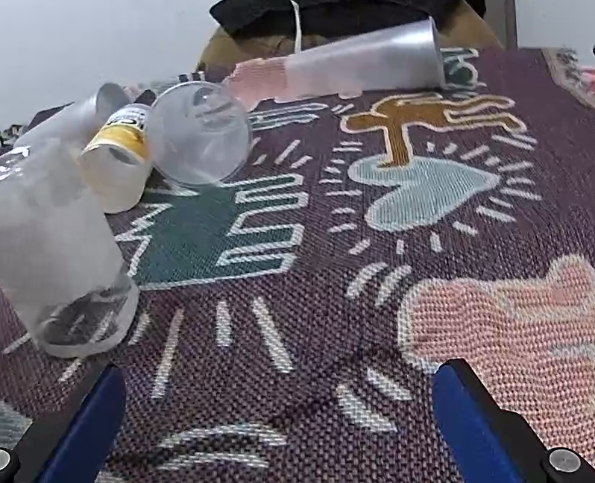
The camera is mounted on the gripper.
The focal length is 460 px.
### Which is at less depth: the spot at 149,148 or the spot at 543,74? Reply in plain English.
Pretty sure it's the spot at 149,148.

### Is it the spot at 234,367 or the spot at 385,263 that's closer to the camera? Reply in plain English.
Looks like the spot at 234,367.

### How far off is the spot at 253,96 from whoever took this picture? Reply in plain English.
Looks like 22.6 in.

